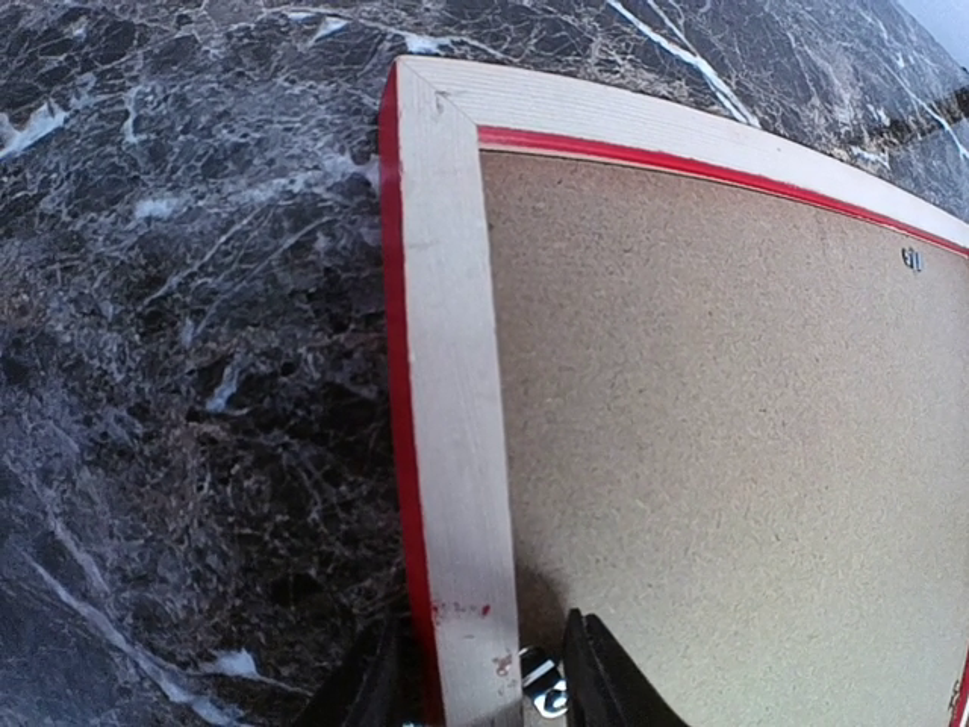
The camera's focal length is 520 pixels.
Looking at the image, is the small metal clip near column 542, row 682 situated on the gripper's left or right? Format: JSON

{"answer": "right"}

